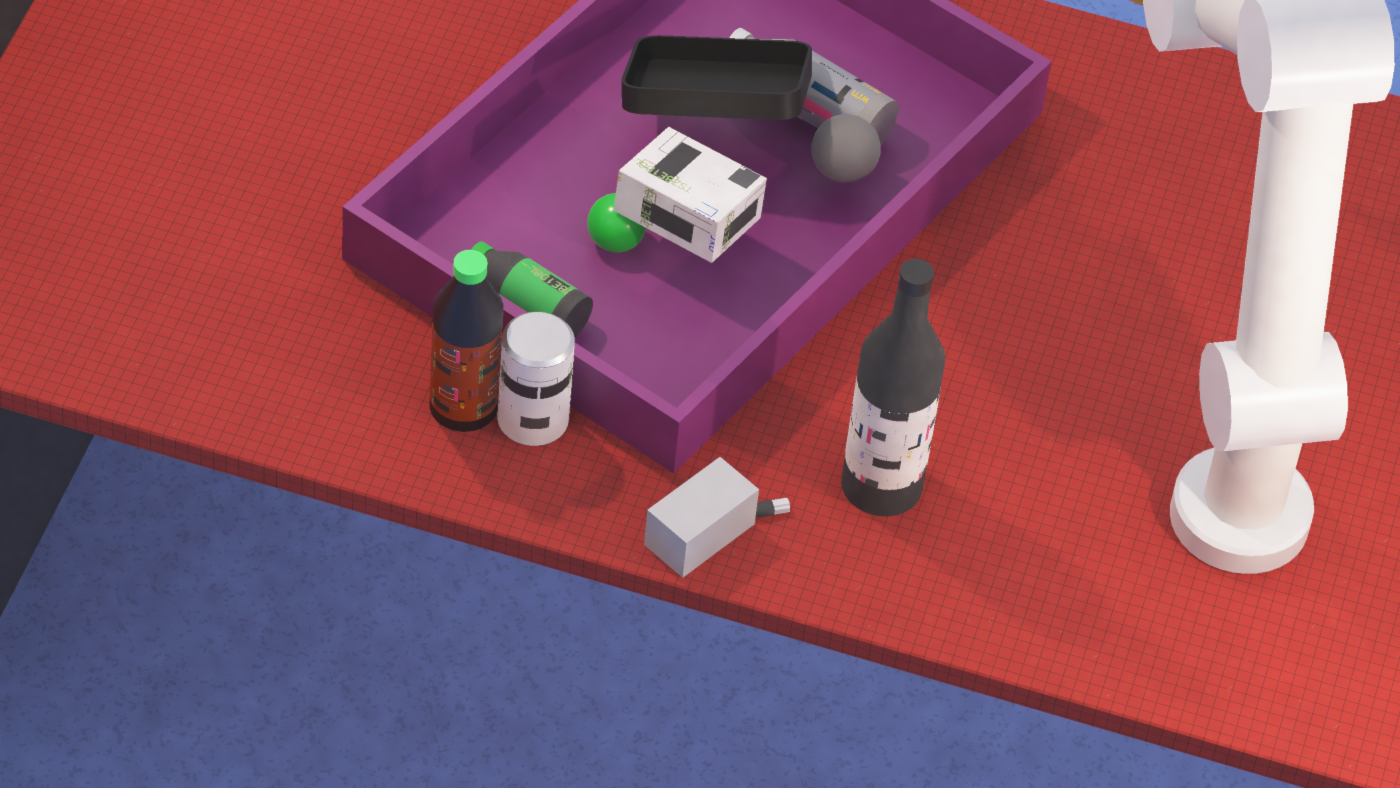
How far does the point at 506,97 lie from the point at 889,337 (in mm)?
582

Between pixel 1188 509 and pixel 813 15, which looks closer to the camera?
pixel 1188 509

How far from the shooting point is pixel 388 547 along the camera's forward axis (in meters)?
5.134

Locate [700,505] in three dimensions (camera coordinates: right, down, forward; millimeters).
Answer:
(0, 101, 4123)

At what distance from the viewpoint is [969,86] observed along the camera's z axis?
4.544 meters

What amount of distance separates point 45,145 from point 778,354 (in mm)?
748

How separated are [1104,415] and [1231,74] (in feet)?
1.560

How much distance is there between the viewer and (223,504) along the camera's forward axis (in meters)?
5.156

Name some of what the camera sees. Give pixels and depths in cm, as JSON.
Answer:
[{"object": "block", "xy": [701, 517], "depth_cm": 411.4}, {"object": "bottle", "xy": [535, 287], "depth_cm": 427.3}]

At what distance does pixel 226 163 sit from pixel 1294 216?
3.575 feet

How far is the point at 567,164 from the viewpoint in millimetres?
4440

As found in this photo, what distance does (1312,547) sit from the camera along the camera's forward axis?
4208mm

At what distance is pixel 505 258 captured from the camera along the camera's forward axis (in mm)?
4291

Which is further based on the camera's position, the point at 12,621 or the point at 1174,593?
the point at 12,621

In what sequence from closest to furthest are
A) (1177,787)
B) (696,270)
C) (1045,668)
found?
(1045,668) < (696,270) < (1177,787)

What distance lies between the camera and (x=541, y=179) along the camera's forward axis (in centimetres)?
442.5

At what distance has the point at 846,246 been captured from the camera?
4302mm

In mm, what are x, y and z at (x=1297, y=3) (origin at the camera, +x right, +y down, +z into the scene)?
(501, -327, 3826)
